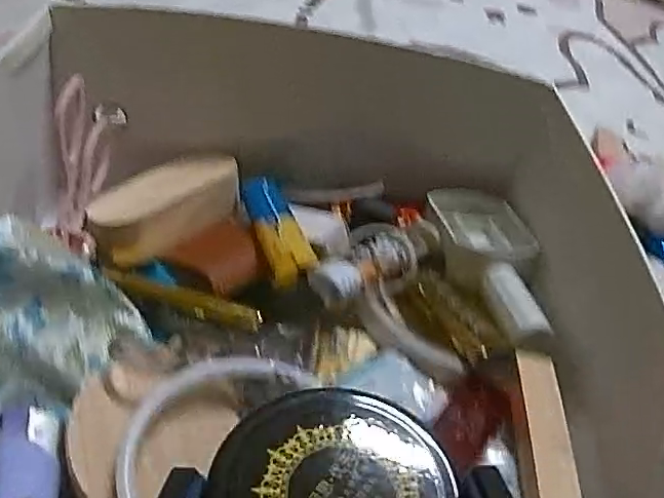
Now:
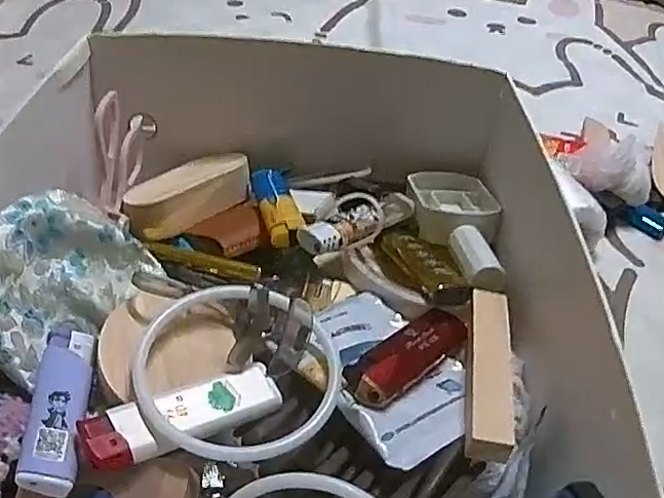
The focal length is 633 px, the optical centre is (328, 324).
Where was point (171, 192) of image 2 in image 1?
[147, 207]
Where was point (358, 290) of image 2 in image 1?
[379, 345]
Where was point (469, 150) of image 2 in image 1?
[496, 167]
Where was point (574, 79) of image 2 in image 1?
[579, 79]
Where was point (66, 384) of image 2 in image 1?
[28, 490]
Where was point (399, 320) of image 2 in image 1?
[434, 392]
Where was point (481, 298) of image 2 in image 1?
[526, 363]
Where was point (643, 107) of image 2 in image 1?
[653, 116]
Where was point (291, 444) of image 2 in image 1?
out of view
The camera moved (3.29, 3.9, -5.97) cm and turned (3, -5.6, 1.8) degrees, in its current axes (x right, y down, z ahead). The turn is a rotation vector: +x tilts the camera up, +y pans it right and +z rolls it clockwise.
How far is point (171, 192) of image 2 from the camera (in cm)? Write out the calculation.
In image 1: (147, 207)
Lens distortion: too large to triangulate
Depth by eye ≈ 35.3 cm
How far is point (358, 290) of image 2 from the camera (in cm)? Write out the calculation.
In image 1: (379, 345)
Lens distortion: small
With the camera's turn undone = (379, 345) rotated by (-3, 5.6, -1.8) degrees = (443, 376)
Parallax in y = 376 - 290 = 86 px
Pixels from centre = 376 - 324 = 52 px
Depth = (focal length · move down - pixels from centre · move ahead) / parallax = (633 · 3.9 - 52 · (-5.97)) / 86 = (2468.7 - (-310.44)) / 86 = 2779.14 / 86 = 32.3 cm
